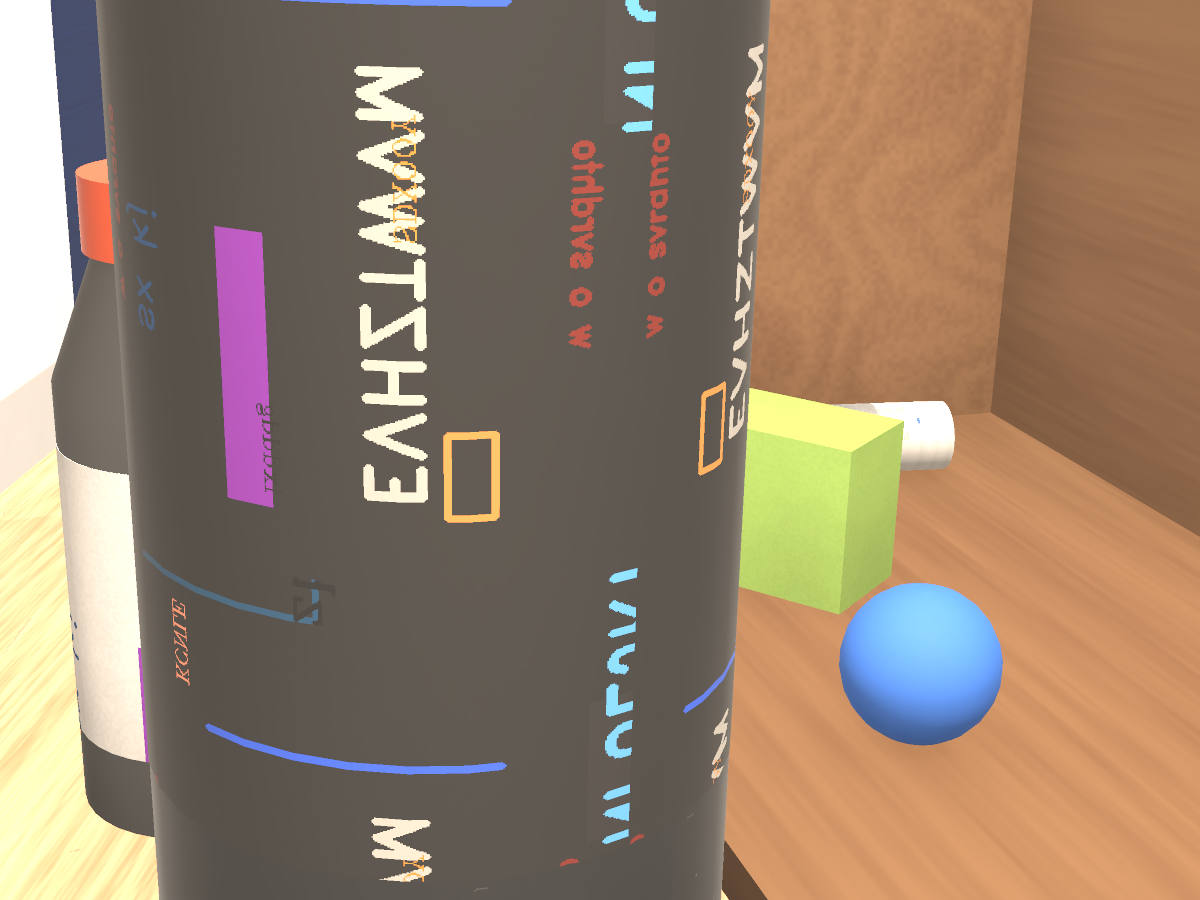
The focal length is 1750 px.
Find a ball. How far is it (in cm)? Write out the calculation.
Position in the image: (920, 664)
Endpoints: (839, 664), (1002, 664)
Span in the image = 1002 - 839 = 163 px
True span ≈ 2.9 cm
Distance from the camera = focal length · true span / span in the image = 1750 · 2.9 / 163 = 31.1 cm
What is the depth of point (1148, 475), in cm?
44.7
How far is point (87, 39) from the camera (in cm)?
294.3
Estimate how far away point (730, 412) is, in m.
0.233
